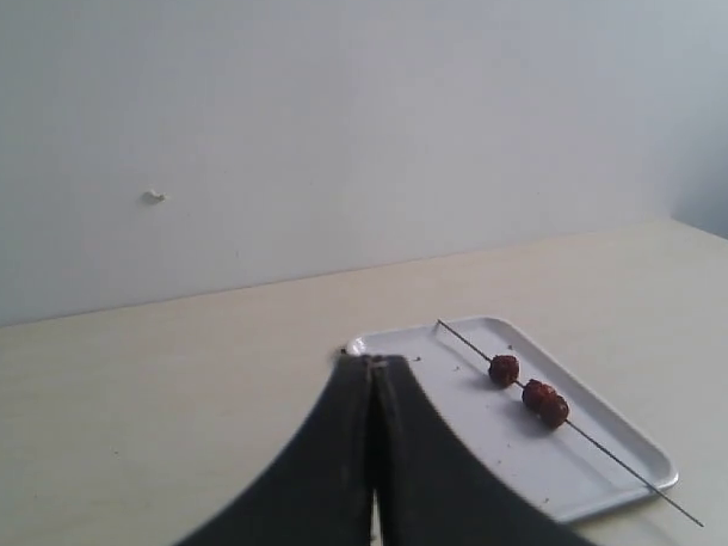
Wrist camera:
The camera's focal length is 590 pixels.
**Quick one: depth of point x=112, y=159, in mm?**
572 mm.

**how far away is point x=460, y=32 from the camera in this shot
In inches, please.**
26.9 in.

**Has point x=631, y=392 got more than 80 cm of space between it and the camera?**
No.

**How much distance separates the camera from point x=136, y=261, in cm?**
63.3 cm.

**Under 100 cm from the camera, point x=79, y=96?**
Yes.

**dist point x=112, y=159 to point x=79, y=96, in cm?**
6.5 cm.

